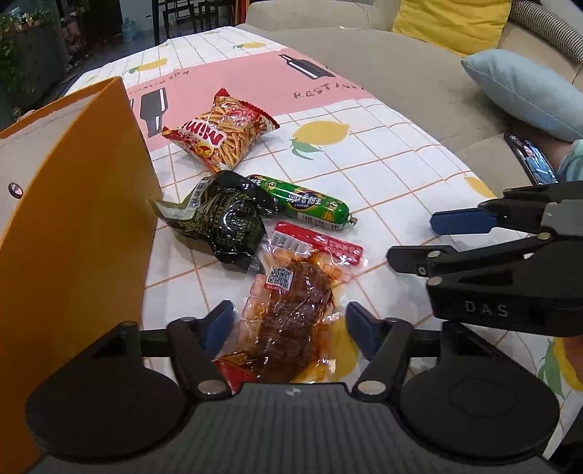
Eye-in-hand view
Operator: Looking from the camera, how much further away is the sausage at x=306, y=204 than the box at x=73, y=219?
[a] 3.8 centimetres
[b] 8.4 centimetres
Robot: [b] 8.4 centimetres
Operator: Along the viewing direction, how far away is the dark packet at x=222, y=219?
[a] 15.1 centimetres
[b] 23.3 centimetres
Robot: [a] 15.1 centimetres
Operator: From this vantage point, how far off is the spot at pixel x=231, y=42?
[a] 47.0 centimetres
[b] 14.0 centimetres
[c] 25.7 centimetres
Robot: [a] 47.0 centimetres
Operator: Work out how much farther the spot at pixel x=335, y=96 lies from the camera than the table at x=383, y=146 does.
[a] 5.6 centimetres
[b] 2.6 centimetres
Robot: [a] 5.6 centimetres
